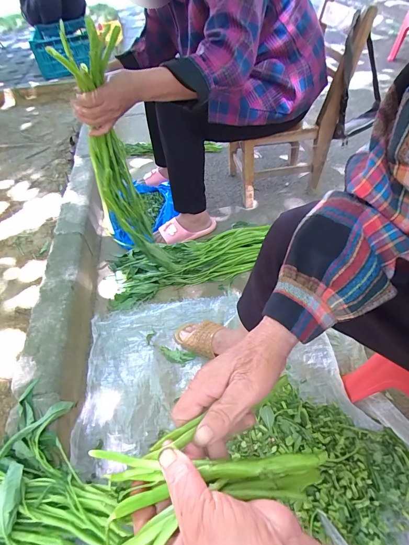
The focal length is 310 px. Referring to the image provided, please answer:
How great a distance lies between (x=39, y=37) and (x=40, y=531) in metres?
2.75

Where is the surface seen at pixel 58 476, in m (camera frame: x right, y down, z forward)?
(-0.241, 0.338, 0.506)

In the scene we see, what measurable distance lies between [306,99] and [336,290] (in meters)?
0.78

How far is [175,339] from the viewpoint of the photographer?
811 mm

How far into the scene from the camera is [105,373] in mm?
750

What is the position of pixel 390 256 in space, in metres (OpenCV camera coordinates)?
(0.177, -0.015, 0.290)

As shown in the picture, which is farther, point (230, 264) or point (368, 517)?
point (230, 264)

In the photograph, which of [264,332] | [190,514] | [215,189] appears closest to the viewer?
[190,514]

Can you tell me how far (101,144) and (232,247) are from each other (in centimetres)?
48.2

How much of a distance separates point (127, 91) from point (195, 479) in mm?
572

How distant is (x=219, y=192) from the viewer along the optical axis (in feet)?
4.09

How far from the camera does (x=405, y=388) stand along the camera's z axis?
48.0cm

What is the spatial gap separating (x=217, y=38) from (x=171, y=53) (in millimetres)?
428

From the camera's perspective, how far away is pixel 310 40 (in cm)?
78.7

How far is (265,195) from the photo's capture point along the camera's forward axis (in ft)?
3.98

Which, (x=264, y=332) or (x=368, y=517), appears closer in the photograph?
(x=264, y=332)

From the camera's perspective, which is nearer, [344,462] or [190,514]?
[190,514]

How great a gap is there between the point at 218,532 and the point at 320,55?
3.291 feet

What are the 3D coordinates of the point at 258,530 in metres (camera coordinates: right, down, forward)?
(0.031, 0.150, 0.178)

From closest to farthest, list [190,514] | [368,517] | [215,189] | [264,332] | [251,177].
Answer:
[190,514], [264,332], [368,517], [251,177], [215,189]

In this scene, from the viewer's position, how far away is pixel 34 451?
0.53 m

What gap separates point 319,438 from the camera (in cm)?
61.3

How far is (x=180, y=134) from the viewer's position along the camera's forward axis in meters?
0.82
